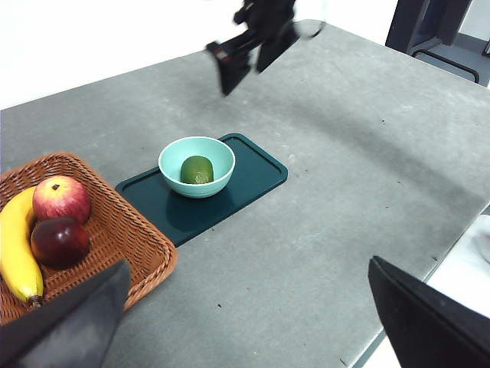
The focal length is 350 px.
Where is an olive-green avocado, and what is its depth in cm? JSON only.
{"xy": [196, 169], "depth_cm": 55.2}
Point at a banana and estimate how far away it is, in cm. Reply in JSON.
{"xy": [16, 244], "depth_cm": 43.0}
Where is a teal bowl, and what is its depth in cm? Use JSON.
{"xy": [178, 157], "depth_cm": 57.8}
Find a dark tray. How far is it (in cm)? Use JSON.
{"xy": [253, 177], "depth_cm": 60.9}
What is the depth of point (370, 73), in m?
0.928
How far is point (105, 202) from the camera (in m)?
0.487
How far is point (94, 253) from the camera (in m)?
0.472
